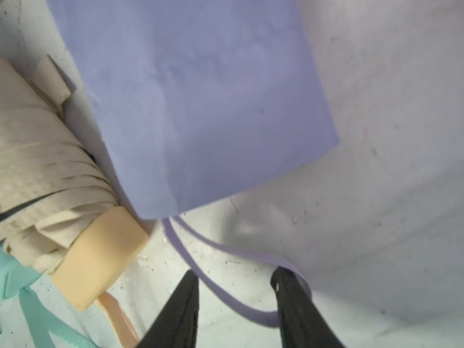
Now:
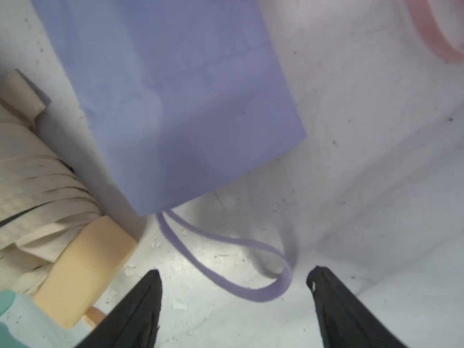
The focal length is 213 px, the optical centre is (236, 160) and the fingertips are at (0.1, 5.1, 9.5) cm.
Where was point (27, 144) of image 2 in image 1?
[50, 130]
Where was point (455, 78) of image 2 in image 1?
out of view
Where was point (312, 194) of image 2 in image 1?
[341, 210]
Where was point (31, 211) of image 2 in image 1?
[49, 197]
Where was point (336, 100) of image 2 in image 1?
[382, 99]
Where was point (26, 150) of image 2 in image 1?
[49, 136]
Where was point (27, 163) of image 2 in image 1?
[49, 149]
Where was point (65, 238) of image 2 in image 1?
[78, 226]
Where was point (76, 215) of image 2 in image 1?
[91, 204]
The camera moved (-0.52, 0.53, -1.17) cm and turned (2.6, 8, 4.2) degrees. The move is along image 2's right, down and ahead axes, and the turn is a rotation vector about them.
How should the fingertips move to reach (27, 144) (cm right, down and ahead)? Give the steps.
In image 1: (50, 130)
Lens distortion: small
Without the rotation = (50, 130) rotated by (-2.6, -8, -4.2) degrees = (-11, 153)
Parallax in x = -11 - 27 = -38 px
Pixels from centre = -11 - 236 = -247 px
Depth = (focal length * move right - pixels from centre * move ahead) / parallax = (213 * (-0.52) - (-247) * (-1.17)) / (-38) = (-110.76 - 288.99) / (-38) = -399.75 / (-38) = 10.5 cm
Right of the camera = (x - centre x) * depth / focal length = (27 - 236) * 10.5 / 213 = -10.3 cm
Down from the camera = (y - centre y) * depth / focal length = (144 - 160) * 10.5 / 213 = -0.8 cm
Offset = (right, down, depth) - fingertips = (-10.3, -0.8, 10.5) - (0.1, 5.1, 9.5) = (-10.4, -5.9, 1.0) cm
Would the fingertips close on that exact spot? no
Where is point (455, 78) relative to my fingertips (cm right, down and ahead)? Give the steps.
In image 1: out of view, so can't triangulate
Depth ~ 8.9 cm
Right of the camera ~ 9.2 cm
Down from the camera ~ -3.2 cm
Offset = (right, down, depth) - fingertips = (9.2, -3.2, 8.9) - (0.1, 5.1, 9.5) = (9.1, -8.3, -0.6) cm
Would the fingertips close on that exact spot? no
